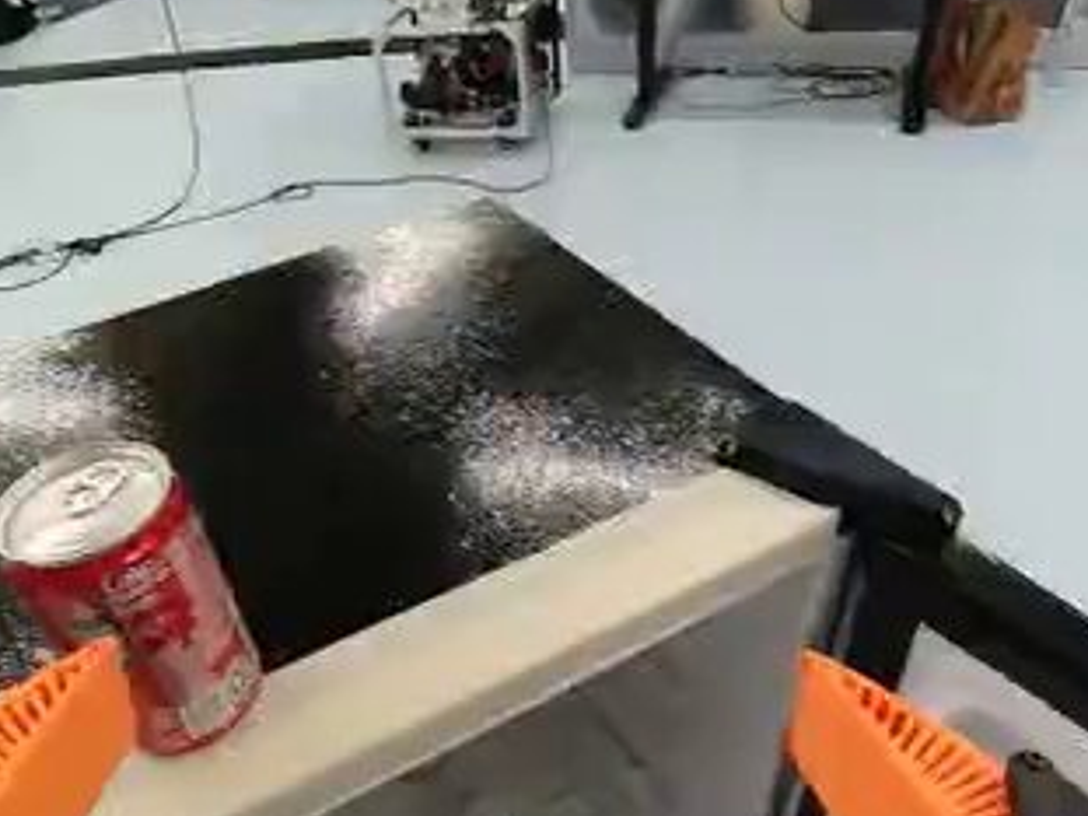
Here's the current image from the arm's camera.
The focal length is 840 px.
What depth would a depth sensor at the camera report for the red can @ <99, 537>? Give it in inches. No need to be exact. 9
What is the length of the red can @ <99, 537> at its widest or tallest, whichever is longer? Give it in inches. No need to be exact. 4
